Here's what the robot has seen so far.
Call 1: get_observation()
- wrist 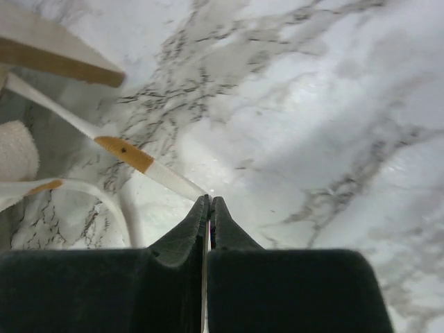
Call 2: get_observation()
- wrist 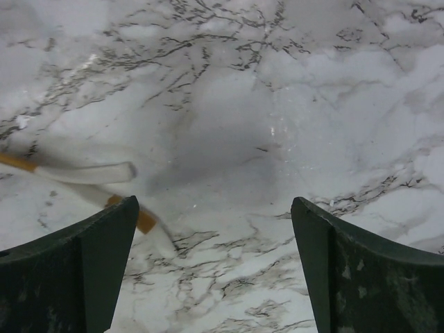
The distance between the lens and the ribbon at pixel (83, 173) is 15.9 cm.
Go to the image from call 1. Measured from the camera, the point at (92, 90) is 22.2 cm away.
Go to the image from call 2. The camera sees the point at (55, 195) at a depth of 16.3 cm.
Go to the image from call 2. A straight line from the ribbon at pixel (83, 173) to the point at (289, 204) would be 12.9 cm long.
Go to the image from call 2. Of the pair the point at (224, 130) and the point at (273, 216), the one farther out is the point at (273, 216).
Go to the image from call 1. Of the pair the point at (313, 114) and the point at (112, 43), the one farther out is the point at (112, 43).
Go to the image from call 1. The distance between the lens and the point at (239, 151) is 19.4 cm.
